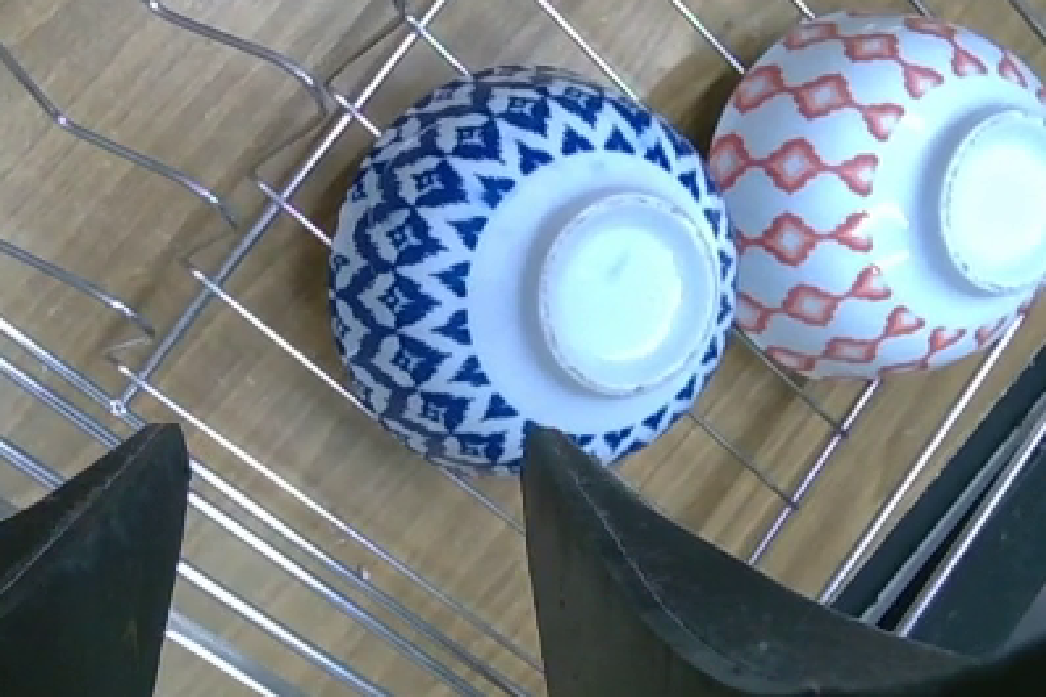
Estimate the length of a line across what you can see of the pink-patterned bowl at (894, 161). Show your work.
True size ≈ 10.2 cm
Edges: (869, 16), (930, 366)
Size in pixels = √((930 - 869)² + (366 - 16)²) = 355 px
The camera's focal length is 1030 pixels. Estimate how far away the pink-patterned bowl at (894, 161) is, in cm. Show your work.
Distance from the camera = focal length · true size / size in pixels = 1030 · 10.2 / 355 = 29.6 cm
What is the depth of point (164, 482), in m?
0.14
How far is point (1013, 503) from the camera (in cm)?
39.6
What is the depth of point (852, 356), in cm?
29.9
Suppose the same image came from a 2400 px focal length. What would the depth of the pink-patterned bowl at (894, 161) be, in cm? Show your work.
Distance from the camera = focal length · true size / size in pixels = 2400 · 10.2 / 355 = 69.0 cm
